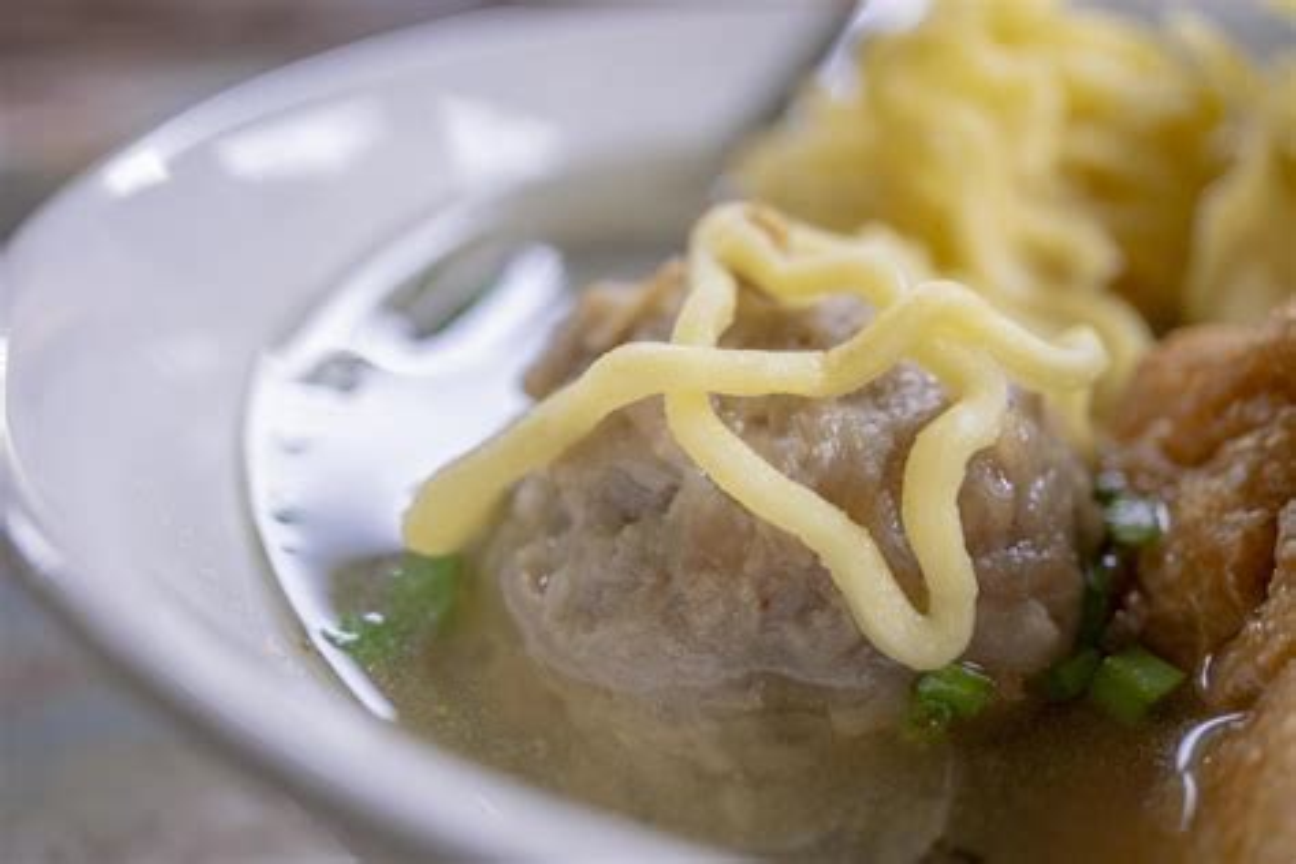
- I'd like the real length of the chopped green onion near [403, 611], please.
- 1.0 cm
- From end to end, how long is the meatball near [742, 578]?
- 3.9 cm
